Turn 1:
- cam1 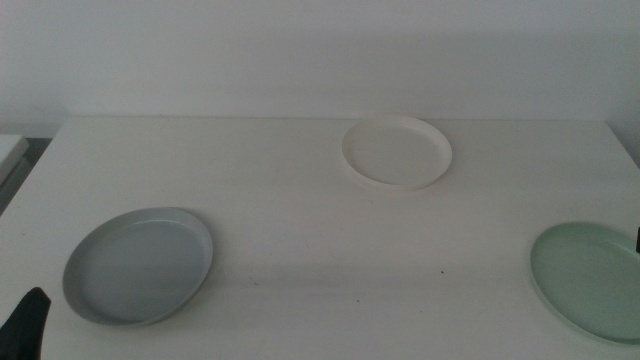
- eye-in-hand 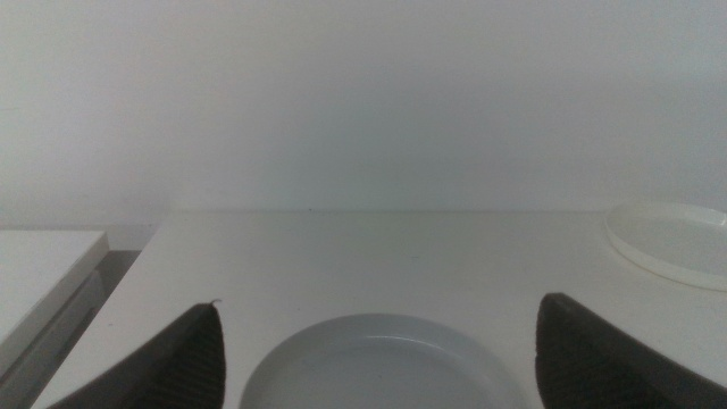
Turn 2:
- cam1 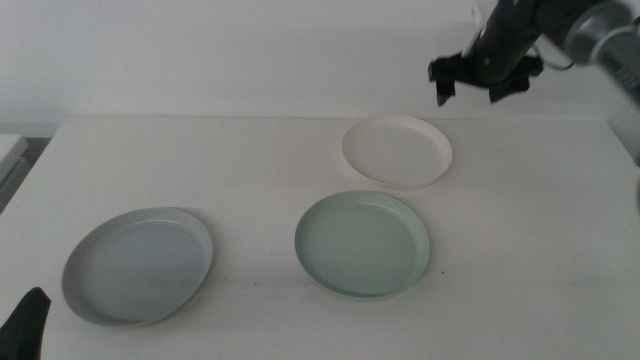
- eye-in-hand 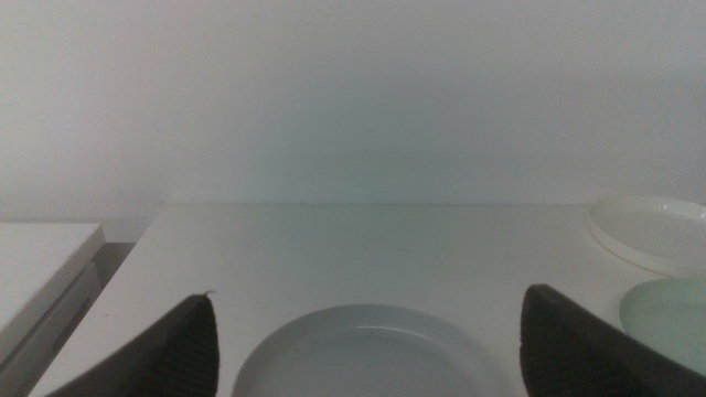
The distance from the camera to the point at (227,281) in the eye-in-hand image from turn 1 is 50 cm.
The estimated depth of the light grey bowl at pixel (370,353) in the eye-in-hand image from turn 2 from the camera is 39 cm.
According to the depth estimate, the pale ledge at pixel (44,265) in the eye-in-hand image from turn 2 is 50 cm from the camera.
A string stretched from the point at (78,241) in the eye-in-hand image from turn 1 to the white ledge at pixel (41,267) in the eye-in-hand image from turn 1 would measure 6 cm.
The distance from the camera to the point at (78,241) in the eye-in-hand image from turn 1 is 56 cm.
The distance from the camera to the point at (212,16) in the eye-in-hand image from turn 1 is 56 cm.
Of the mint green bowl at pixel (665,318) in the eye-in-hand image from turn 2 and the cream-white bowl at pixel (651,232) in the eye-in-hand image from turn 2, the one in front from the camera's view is the mint green bowl.
